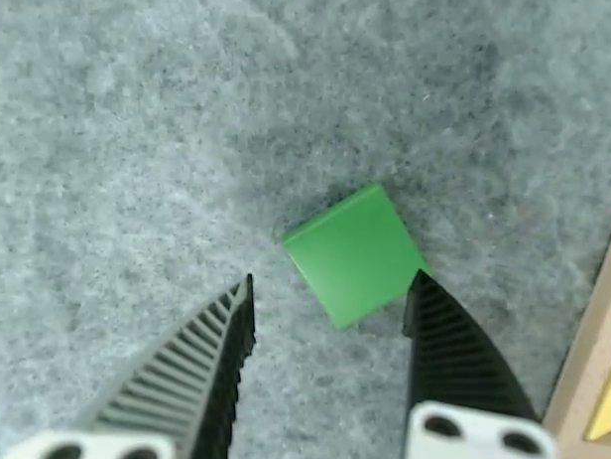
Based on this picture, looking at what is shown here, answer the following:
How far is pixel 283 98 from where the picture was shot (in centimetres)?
13.5

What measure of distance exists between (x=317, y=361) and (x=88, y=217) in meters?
0.091

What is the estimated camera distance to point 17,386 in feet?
0.515

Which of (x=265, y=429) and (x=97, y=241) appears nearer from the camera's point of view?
(x=97, y=241)

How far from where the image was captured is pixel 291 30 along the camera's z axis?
13.1cm

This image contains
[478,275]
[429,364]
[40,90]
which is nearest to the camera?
[429,364]

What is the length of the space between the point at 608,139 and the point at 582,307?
0.191 ft

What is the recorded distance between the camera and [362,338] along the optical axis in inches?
6.21

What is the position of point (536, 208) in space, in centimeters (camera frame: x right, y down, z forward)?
(7.6, -0.7, 14.8)

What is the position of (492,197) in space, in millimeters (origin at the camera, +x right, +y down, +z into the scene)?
(61, -10, 146)

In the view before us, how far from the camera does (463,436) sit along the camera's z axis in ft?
0.241

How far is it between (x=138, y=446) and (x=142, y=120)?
3.75 inches

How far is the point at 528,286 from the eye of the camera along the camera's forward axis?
0.511ft

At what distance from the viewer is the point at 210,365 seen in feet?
0.302

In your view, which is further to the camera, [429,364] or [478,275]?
[478,275]

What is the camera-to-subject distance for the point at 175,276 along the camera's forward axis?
149 millimetres

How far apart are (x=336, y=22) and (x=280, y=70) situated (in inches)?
0.84

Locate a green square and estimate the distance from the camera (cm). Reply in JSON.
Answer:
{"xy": [354, 253], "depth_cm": 14.0}
